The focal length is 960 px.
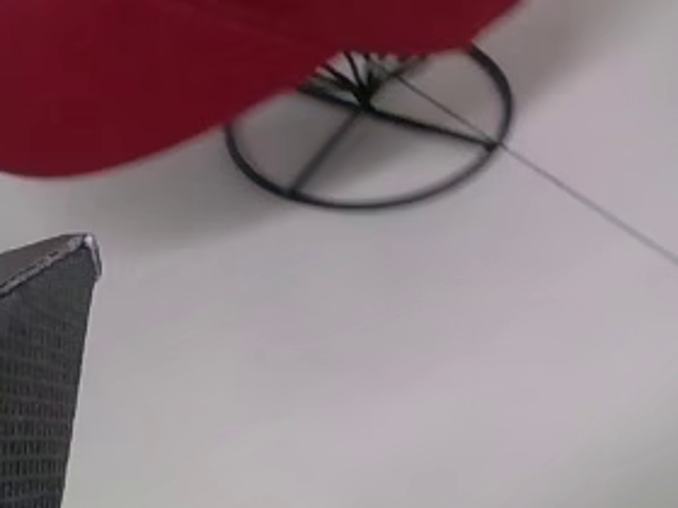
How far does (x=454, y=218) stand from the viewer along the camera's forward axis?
36.5 cm

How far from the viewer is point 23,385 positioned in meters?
0.078

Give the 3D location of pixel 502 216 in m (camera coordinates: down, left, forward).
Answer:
(-0.015, -0.061, 0.364)

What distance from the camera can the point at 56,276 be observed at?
87 mm

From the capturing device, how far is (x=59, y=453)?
0.088 meters

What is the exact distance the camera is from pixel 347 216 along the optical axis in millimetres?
370

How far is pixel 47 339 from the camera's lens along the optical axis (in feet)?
0.276

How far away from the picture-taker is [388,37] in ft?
1.028

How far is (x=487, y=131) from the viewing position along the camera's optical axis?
39.5 centimetres

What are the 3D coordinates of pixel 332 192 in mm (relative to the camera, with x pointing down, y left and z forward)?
(-25, 2, 378)

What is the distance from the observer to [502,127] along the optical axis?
39.6 cm
